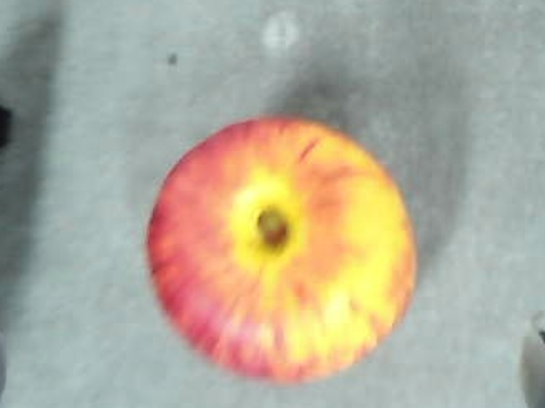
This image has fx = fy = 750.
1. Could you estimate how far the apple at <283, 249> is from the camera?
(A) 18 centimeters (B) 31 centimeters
A
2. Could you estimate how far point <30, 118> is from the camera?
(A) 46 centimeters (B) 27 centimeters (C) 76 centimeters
B
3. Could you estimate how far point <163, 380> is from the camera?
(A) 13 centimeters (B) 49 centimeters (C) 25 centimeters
C
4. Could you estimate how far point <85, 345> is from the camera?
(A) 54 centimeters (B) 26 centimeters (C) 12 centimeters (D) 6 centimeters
B
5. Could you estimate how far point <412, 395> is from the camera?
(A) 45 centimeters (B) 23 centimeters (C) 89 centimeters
B
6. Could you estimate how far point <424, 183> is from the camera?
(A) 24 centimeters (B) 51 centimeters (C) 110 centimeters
A
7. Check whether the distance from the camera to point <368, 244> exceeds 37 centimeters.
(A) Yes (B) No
B
